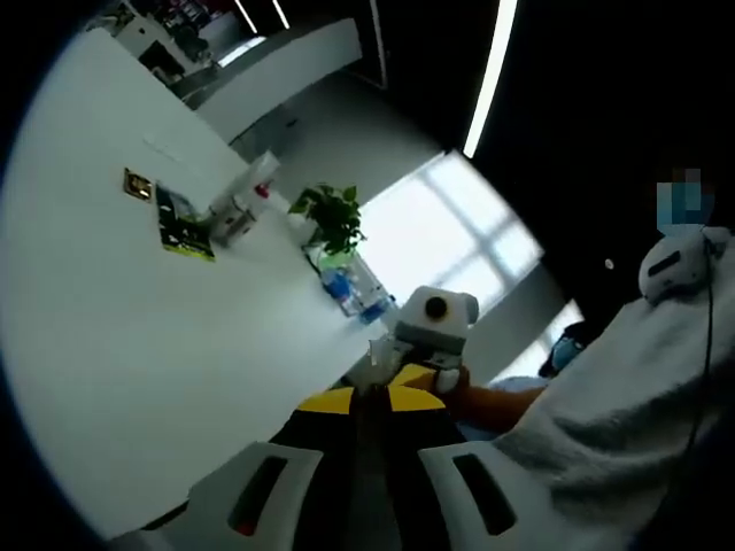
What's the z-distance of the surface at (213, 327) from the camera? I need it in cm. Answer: 25.6 cm
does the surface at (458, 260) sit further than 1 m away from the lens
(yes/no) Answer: yes
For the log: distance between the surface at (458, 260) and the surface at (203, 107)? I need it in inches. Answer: 128.4 in
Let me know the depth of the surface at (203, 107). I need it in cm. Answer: 164.2 cm
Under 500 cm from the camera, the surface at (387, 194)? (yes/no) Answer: yes
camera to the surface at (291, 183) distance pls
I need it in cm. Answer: 273.4 cm
